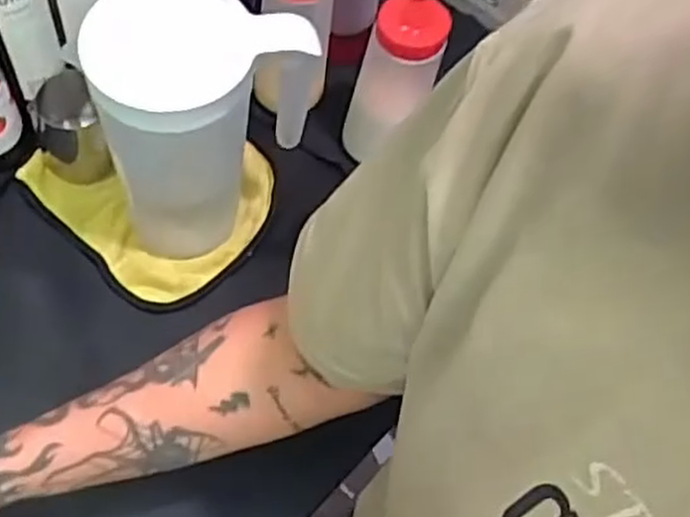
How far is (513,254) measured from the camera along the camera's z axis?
10.19 inches

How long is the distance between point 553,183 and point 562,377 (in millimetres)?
62

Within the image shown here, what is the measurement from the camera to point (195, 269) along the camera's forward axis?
27.83 inches

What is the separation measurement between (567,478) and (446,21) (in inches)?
19.09

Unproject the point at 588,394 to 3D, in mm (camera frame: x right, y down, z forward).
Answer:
(75, 43, 247)

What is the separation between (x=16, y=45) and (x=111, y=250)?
0.203m

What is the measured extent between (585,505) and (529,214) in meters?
0.096

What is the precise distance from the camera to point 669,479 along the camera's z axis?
9.05 inches

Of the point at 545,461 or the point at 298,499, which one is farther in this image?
the point at 298,499

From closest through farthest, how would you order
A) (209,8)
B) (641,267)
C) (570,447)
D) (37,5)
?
1. (641,267)
2. (570,447)
3. (209,8)
4. (37,5)

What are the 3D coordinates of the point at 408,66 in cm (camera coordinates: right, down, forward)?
(5.2, -16.6, 68.7)

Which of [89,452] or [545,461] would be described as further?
[89,452]

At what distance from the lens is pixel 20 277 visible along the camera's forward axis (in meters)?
0.678

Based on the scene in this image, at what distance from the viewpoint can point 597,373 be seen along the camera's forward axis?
0.800 feet

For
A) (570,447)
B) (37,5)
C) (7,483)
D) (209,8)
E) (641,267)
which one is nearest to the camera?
(641,267)

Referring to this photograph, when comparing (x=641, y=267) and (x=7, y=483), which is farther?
(x=7, y=483)

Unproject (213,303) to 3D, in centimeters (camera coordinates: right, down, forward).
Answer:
(-12.3, 4.2, 69.5)

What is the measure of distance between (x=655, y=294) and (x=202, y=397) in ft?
0.945

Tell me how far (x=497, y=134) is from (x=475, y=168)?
0.014 m

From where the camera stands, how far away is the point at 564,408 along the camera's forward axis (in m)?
0.254

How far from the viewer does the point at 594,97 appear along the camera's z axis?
22.9 cm

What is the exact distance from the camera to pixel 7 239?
68.5 centimetres

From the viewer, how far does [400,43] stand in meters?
0.662
